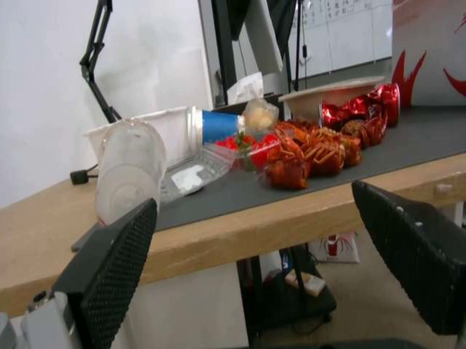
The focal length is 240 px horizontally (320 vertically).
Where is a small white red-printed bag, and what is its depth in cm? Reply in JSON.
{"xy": [339, 248], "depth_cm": 140.2}
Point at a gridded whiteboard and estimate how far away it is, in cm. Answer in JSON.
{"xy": [347, 32], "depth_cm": 251.0}
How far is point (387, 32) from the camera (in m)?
2.52
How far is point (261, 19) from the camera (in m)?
1.29
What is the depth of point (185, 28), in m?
0.77
